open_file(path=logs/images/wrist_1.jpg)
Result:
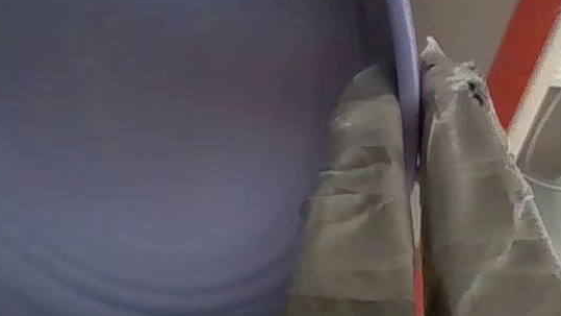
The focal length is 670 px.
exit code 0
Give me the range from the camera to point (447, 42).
14.8 cm
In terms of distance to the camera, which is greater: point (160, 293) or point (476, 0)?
point (160, 293)
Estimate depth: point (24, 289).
17.8 cm
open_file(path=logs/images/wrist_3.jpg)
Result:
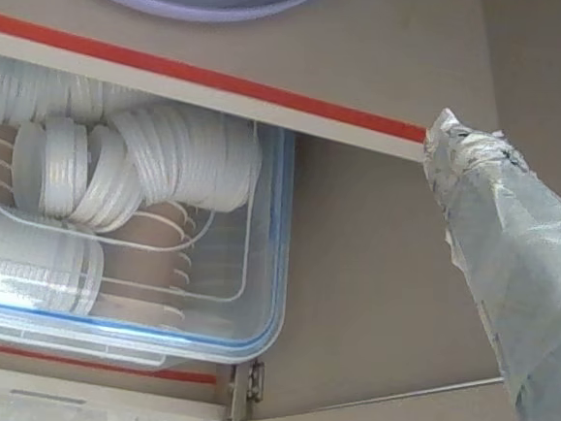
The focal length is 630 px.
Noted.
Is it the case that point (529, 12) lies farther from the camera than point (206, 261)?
nope
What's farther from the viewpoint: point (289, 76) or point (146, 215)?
point (146, 215)
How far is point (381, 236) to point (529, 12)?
15.9 cm
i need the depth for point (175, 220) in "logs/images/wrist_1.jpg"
17.2 cm
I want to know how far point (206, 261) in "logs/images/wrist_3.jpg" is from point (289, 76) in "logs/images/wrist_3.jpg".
22.7 cm
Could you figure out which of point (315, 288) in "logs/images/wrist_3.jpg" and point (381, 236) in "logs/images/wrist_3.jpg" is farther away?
point (315, 288) in "logs/images/wrist_3.jpg"
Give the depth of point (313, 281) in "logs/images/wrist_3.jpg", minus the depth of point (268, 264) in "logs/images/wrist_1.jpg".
33.6 cm
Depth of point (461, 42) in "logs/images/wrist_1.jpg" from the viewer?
14.6 cm
